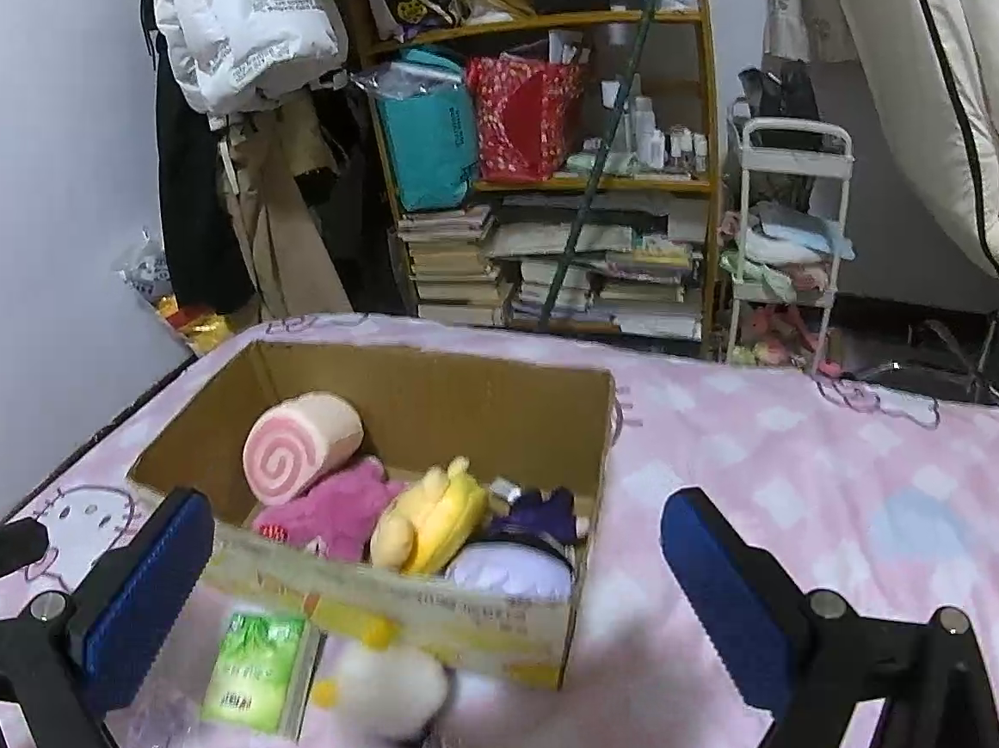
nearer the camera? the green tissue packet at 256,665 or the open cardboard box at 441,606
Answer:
open cardboard box
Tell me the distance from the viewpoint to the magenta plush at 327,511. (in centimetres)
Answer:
30.6
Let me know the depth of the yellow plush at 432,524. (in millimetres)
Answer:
249
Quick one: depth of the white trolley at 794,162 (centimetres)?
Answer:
64.2
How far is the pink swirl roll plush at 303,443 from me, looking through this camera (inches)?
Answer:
12.4
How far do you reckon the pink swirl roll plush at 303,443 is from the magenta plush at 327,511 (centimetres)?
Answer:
4.4
